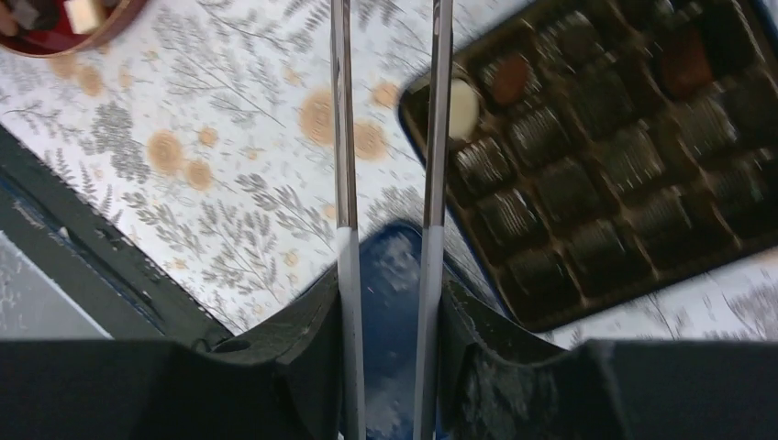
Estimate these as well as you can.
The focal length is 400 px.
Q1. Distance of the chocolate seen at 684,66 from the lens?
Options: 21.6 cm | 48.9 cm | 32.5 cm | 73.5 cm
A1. 21.6 cm

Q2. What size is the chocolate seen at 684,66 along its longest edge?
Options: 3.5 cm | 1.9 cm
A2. 3.5 cm

